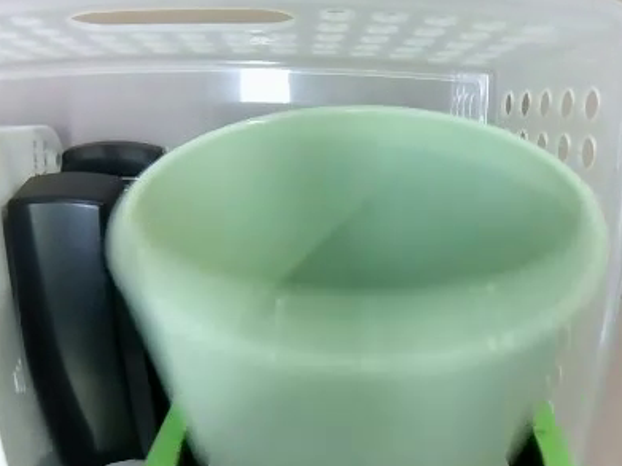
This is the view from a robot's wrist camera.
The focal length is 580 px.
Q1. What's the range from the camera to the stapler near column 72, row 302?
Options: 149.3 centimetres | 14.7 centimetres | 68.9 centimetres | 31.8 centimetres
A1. 14.7 centimetres

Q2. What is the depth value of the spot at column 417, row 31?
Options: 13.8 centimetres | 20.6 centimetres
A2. 13.8 centimetres

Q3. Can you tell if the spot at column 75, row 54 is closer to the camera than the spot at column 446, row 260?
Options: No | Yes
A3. No

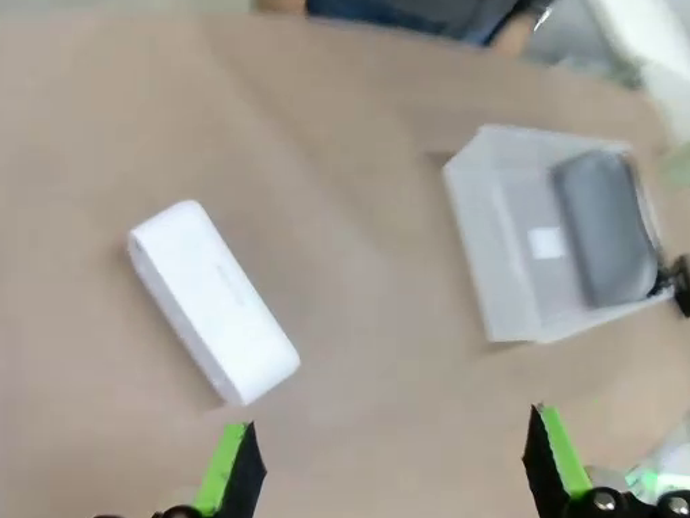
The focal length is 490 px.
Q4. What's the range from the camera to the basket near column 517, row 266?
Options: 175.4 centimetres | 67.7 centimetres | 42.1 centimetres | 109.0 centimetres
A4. 42.1 centimetres

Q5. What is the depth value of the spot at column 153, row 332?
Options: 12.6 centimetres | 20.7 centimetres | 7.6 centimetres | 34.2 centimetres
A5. 34.2 centimetres

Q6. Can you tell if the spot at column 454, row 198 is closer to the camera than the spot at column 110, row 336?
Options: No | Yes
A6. No

